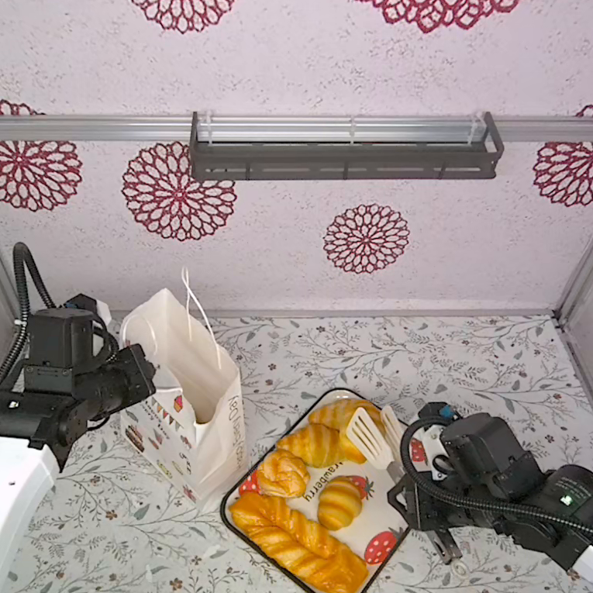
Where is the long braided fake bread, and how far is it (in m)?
(301, 546), 0.880 m
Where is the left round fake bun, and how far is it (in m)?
(284, 474), 0.951 m
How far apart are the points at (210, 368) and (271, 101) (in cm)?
44.3
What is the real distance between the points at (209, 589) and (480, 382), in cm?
64.5
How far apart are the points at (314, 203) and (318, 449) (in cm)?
46.2
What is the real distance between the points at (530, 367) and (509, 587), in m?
0.471
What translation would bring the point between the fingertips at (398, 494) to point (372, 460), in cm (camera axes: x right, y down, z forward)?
-3.0, -4.2, 2.1
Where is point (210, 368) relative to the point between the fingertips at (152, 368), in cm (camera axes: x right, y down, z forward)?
6.9, 0.0, 10.9
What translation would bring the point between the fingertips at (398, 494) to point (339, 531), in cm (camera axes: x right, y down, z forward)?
-5.8, 9.2, 15.5
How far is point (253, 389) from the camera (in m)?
1.120
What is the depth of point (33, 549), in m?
0.912
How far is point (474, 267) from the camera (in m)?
1.201
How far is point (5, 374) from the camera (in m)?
0.579
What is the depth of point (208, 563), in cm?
90.1
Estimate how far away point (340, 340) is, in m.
1.206
